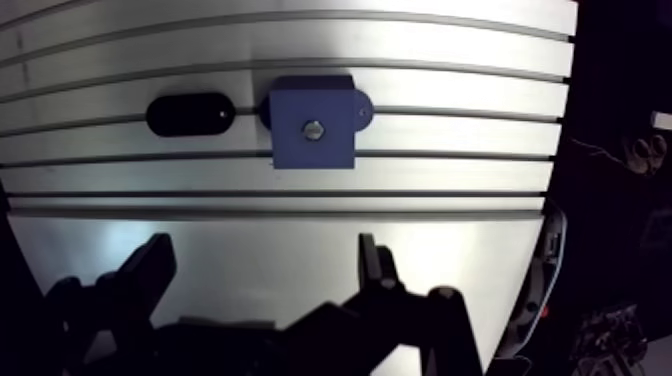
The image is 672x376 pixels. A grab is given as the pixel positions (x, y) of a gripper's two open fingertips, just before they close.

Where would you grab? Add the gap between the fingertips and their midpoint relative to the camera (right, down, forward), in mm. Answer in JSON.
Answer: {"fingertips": [[267, 120], [361, 119]], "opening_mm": 90, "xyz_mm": [-17, -75, 359]}

